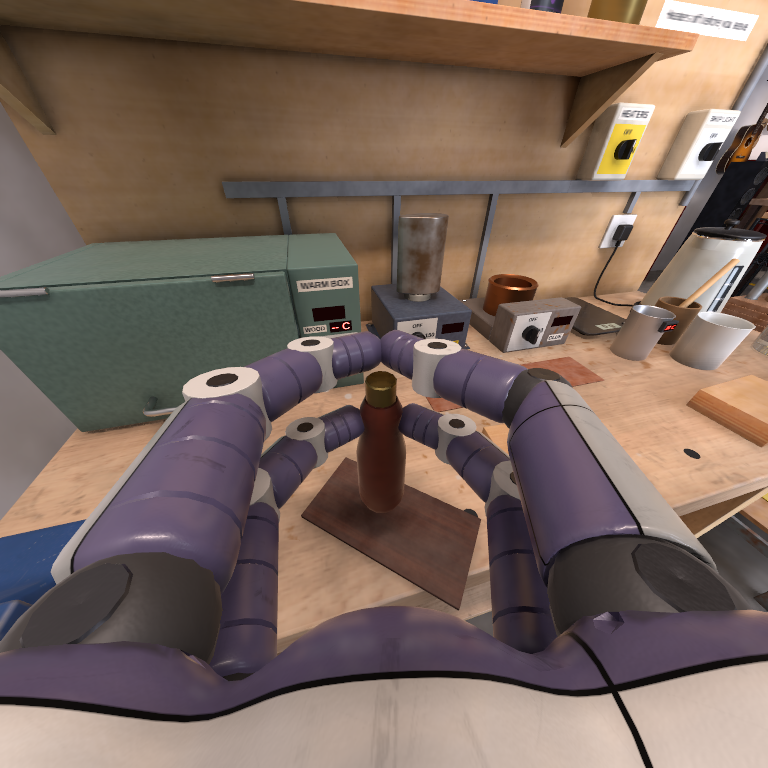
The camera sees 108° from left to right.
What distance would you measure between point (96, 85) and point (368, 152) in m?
0.425

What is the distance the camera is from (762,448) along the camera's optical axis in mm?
410

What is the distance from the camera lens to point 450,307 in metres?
0.578

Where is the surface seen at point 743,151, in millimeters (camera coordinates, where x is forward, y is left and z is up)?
(3292, -4309, 2787)

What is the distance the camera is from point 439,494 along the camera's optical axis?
0.351 m

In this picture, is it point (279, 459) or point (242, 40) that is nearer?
point (279, 459)

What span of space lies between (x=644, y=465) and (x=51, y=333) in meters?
0.794

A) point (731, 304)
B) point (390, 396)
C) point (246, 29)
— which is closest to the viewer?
point (390, 396)

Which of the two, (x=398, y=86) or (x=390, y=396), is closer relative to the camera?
(x=390, y=396)

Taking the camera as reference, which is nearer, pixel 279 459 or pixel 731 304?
pixel 279 459

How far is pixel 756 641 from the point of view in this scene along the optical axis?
3.3 cm

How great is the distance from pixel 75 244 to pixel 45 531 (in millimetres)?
1046

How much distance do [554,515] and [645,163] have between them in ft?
3.529

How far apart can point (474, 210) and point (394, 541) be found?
0.723m

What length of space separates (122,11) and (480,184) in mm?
608

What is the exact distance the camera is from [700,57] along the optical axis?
59.6 cm

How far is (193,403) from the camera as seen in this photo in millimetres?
97

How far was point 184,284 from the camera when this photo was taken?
1.120 feet

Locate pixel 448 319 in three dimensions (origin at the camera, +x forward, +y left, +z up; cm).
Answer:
(56.5, -13.3, 13.3)

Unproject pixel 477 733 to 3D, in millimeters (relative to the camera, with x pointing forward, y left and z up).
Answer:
(25, -9, -32)

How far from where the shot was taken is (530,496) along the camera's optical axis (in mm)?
73

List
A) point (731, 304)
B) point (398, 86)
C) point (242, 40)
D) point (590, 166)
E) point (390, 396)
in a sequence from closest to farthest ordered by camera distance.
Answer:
point (390, 396)
point (242, 40)
point (398, 86)
point (590, 166)
point (731, 304)

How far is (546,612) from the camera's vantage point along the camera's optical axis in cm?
9.0
